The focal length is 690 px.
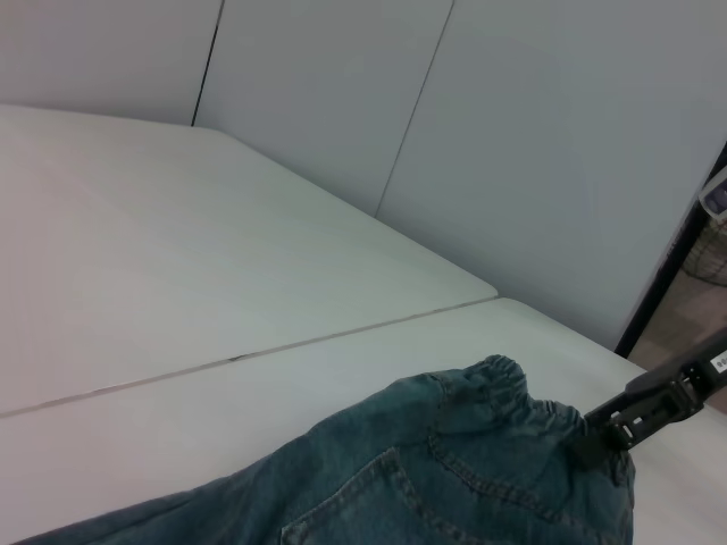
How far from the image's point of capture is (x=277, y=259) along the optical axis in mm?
711

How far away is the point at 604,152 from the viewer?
82.6 cm

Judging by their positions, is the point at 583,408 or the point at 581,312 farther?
the point at 581,312

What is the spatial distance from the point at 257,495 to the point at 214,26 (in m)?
0.90

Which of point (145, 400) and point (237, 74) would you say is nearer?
point (145, 400)

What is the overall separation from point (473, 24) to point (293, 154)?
1.118 ft

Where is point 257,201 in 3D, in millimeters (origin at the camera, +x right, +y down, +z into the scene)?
(-124, -94, 874)

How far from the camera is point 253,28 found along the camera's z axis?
3.539 feet

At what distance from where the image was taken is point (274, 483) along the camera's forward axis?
0.36 meters

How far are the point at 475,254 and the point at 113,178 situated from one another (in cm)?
46.5

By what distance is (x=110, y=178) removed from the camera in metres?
0.77

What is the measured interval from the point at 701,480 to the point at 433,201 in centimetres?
50.7

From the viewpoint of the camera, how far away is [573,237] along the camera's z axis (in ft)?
2.81

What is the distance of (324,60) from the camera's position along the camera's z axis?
1.03 m

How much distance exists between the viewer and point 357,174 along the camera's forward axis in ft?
3.37

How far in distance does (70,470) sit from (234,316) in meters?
0.23

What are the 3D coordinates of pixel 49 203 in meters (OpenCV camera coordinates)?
(-0.285, -0.067, 0.651)

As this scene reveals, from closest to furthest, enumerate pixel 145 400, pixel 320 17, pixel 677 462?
pixel 145 400 < pixel 677 462 < pixel 320 17

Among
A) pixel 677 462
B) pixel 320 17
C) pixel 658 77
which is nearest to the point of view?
pixel 677 462

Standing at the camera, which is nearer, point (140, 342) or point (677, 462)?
point (140, 342)

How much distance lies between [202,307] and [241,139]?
628mm

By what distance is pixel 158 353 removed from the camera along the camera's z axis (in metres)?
0.47

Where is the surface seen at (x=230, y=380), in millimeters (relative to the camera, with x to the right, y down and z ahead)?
(-86, 72, 474)
